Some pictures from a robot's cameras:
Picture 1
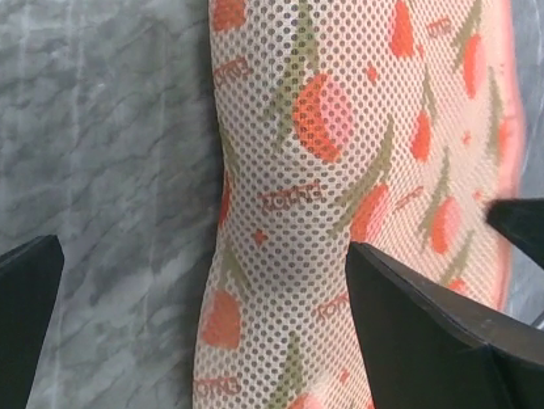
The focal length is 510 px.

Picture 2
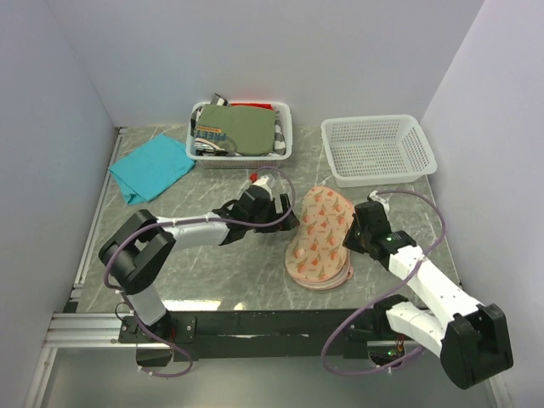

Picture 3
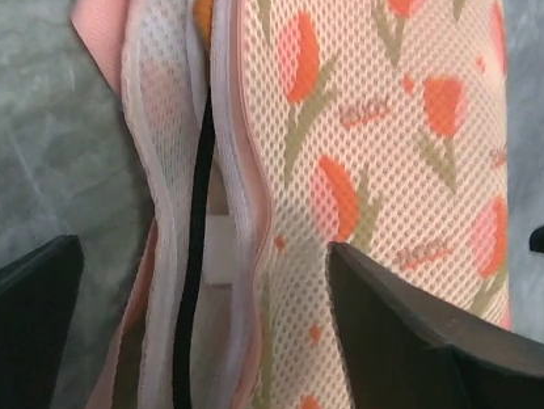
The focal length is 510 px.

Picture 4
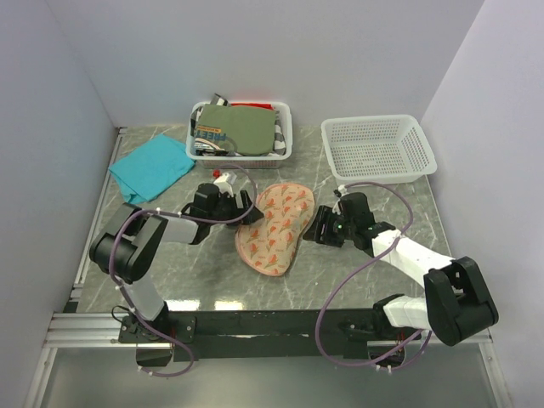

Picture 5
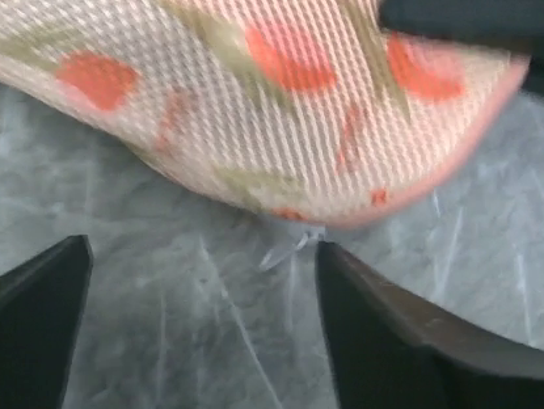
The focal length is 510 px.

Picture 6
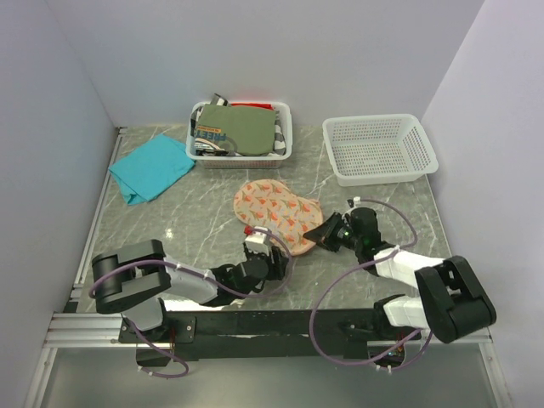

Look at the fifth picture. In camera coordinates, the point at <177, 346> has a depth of 175mm.
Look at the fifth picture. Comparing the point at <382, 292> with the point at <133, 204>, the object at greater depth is the point at <133, 204>.
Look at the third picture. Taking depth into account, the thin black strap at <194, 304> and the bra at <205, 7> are 86mm apart.
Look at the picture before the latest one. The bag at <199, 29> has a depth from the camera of 143mm.
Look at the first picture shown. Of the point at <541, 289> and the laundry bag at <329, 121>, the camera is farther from the point at <541, 289>.
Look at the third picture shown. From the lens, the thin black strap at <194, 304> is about 153mm away.
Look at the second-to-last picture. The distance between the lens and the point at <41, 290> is 114mm.
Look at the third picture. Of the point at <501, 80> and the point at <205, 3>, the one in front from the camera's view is the point at <205, 3>.
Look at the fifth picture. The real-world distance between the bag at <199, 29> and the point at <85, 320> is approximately 98mm.
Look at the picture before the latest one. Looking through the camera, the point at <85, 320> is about 163mm away.
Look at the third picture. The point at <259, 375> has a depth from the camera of 140mm.
